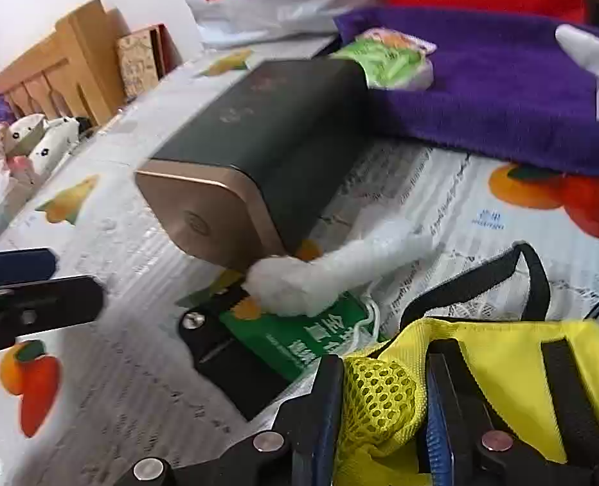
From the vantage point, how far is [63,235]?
28.9 cm

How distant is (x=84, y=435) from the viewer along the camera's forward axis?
16.4 centimetres

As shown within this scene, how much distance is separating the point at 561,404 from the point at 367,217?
0.449 feet

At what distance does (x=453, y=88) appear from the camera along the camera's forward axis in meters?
0.272

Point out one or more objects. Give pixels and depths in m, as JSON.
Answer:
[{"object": "yellow pouch", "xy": [509, 375], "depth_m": 0.114}, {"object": "dark tin", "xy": [259, 149], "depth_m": 0.167}, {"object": "green packet", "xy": [289, 336], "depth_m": 0.155}, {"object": "white cotton wad", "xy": [335, 270], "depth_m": 0.160}]

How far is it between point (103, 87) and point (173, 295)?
850 mm

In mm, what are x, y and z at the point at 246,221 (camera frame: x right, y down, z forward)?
(-23, -9, 168)

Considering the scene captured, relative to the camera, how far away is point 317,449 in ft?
0.241

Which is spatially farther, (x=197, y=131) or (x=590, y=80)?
(x=590, y=80)

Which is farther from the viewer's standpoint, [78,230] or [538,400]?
[78,230]

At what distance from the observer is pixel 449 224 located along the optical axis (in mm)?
191

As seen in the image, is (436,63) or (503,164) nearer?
(503,164)

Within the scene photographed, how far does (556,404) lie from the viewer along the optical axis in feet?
0.326

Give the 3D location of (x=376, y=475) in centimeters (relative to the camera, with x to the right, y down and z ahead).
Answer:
(1.8, 6.1, 9.0)

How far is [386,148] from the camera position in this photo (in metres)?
0.244

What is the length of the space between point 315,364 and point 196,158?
0.104 metres

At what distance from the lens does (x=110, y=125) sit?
425mm

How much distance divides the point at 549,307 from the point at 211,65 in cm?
45.7
